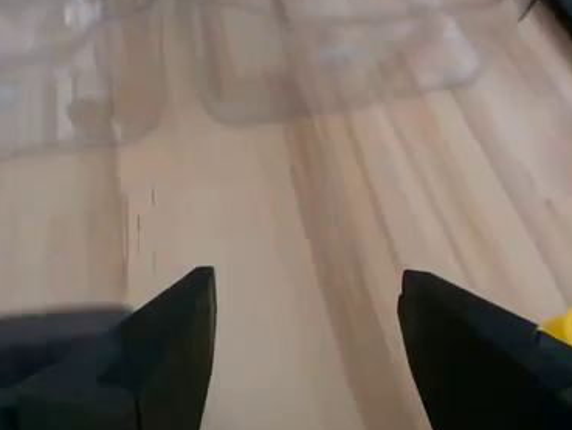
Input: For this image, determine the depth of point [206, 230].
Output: Approx. 30.7 cm
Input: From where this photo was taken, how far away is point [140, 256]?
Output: Approx. 29.4 cm
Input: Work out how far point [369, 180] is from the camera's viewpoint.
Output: Approx. 34.0 cm
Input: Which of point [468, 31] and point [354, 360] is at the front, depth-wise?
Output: Point [354, 360]
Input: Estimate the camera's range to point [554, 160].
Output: Approx. 36.5 cm
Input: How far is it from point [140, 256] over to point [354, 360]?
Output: Approx. 13.5 cm
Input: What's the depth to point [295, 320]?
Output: Approx. 28.4 cm
